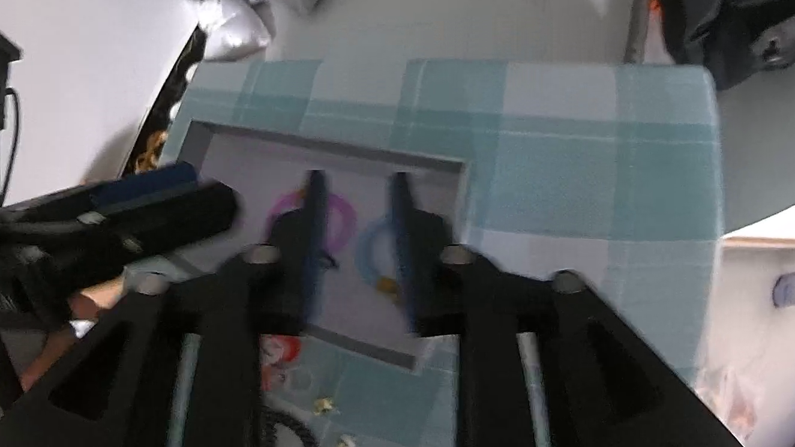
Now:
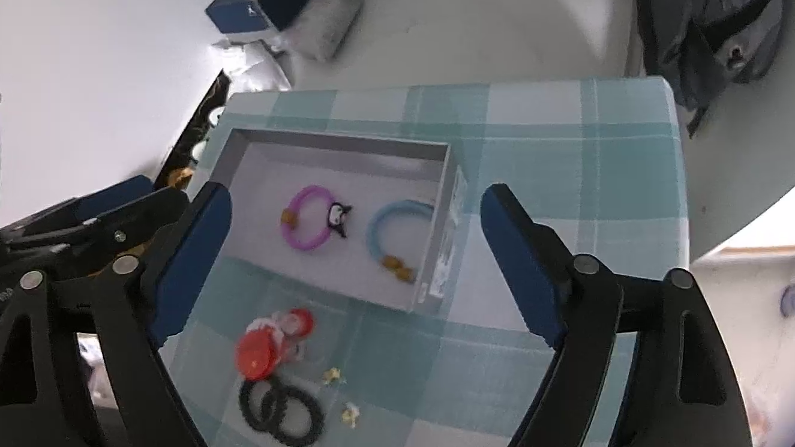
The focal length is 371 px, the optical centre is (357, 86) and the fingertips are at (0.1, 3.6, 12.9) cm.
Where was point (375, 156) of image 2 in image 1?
[367, 158]
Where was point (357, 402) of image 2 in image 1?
[353, 434]
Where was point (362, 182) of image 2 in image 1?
[353, 182]
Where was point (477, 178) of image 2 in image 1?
[491, 183]
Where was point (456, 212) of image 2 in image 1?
[465, 227]
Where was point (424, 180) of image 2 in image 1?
[427, 185]
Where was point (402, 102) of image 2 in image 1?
[400, 79]
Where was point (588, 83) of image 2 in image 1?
[623, 72]
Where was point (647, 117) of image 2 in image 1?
[686, 118]
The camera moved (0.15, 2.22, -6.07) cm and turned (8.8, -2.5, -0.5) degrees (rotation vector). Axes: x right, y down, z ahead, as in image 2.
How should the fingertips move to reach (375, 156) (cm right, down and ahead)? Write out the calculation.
Same point in image 1: (367, 158)
Lens distortion: small
Corrected for the turn = (367, 158) rotated by (-8.8, 2.5, 0.5) degrees = (383, 220)
Shift in y = 220 − 156 = 64 px
Pixels from centre = 220 − 86 = 134 px
Depth = (focal length × move down − pixels from centre × move ahead) / shift = (371 × 2.22 − 134 × (-6.07)) / 64 = (823.62 − (-813.38)) / 64 = 1637 / 64 = 25.6 cm
Right of the camera = (x − centre x) × depth / focal length = (375 − 357) × 25.6 / 371 = 1.2 cm
Down from the camera = (y − centre y) × depth / focal length = (156 − 86) × 25.6 / 371 = 4.8 cm
From the fingertips = (right, down, depth) − fingertips = (1.2, 4.8, 25.6) − (0.1, 3.6, 12.9) = (1.1, 1.2, 12.7) cm
Is that point where the fingertips would close? no
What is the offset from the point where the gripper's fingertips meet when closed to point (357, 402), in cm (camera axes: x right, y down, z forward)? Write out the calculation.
Same point in image 1: (353, 434)
Lens distortion: too large to triangulate
Depth by eye ≈ 17.7 cm
Right of the camera ≈ 0.0 cm
Down from the camera ≈ 20.7 cm
From the fingertips = (right, down, depth) − fingertips = (0.0, 20.7, 17.7) − (0.1, 3.6, 12.9) = (-0.1, 17.1, 4.8) cm
Is that point where the fingertips would close? no
